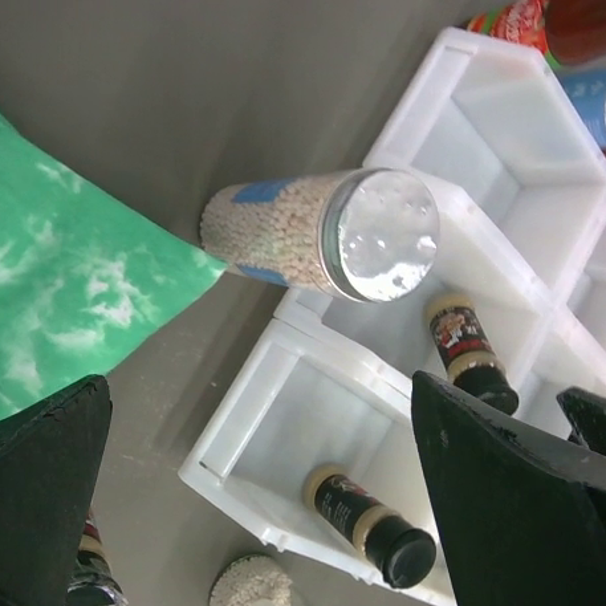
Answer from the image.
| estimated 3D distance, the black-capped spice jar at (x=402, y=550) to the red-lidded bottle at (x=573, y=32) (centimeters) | 35 |
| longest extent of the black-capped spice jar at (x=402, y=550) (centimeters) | 11 |
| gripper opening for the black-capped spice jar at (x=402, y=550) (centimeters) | 3 |
